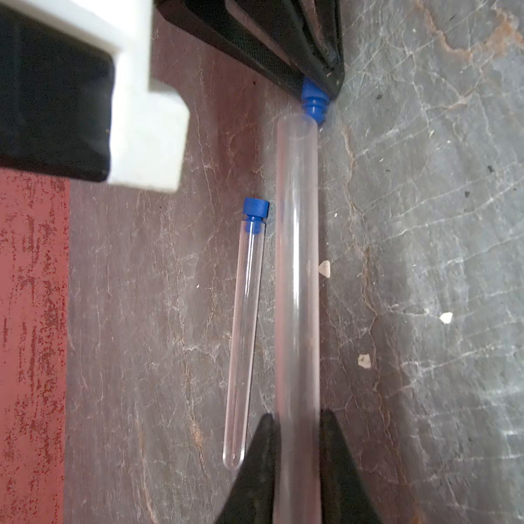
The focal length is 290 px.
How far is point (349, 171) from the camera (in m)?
0.154
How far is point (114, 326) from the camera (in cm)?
33.8
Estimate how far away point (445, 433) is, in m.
0.122
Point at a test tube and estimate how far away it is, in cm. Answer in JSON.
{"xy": [255, 208], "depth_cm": 18.1}
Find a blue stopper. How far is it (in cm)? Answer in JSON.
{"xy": [313, 97], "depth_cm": 15.6}
